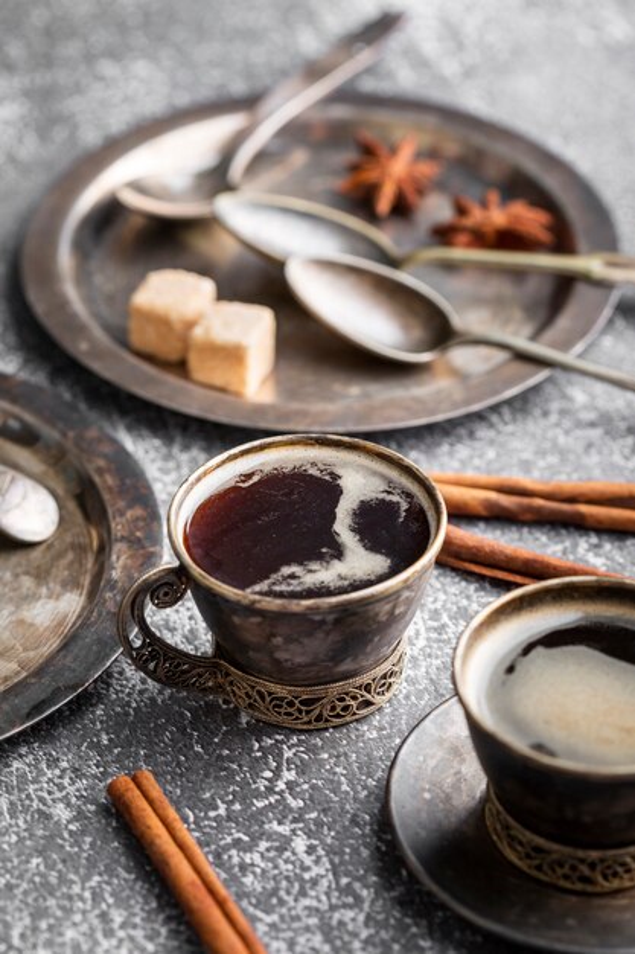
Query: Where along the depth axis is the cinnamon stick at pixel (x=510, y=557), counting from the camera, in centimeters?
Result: 50.8 cm.
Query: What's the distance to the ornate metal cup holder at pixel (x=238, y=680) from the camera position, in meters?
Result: 0.467 m.
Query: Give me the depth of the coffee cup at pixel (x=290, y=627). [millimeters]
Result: 442 mm.
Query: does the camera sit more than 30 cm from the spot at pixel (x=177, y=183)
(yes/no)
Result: Yes.
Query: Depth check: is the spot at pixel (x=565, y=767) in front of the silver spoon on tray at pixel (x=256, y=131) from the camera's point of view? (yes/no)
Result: Yes.
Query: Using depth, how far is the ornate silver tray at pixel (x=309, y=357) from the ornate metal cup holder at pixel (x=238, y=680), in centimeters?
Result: 14.7 cm.
